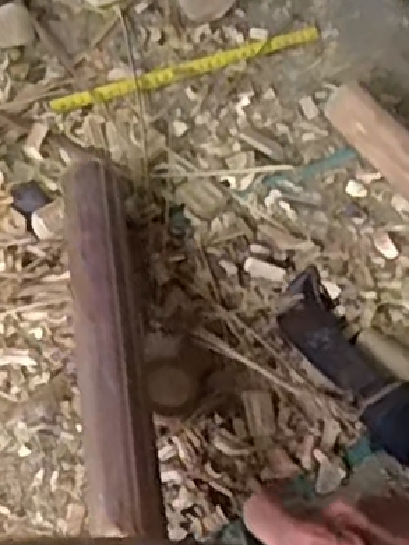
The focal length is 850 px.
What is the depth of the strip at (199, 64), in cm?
86.7
